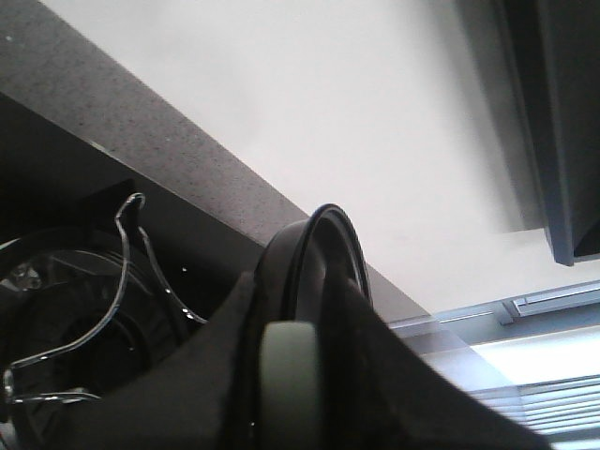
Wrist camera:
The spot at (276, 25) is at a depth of 38.4 centimeters.
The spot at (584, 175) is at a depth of 53.6 centimeters.
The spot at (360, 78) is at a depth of 44.3 centimeters.
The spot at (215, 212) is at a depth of 47.4 centimeters.
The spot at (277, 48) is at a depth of 40.5 centimeters.
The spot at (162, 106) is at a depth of 44.8 centimeters.
